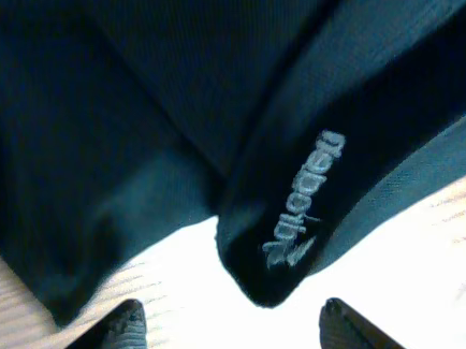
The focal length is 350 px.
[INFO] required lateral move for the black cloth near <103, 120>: Left.
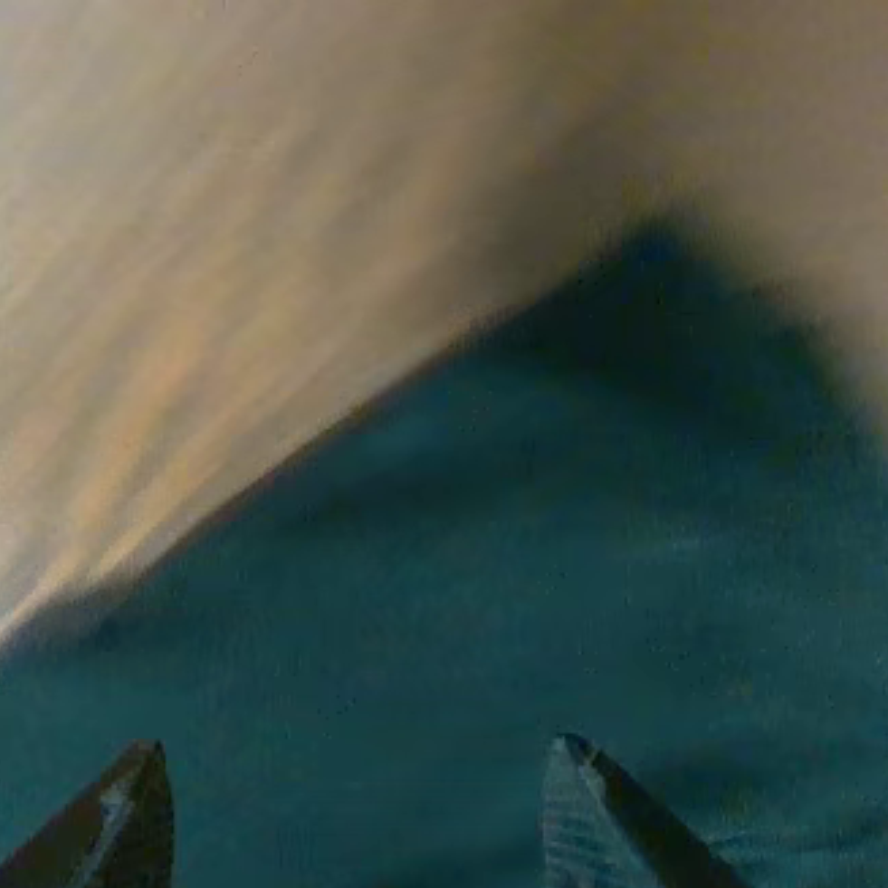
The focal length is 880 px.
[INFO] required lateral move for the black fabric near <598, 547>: Right.
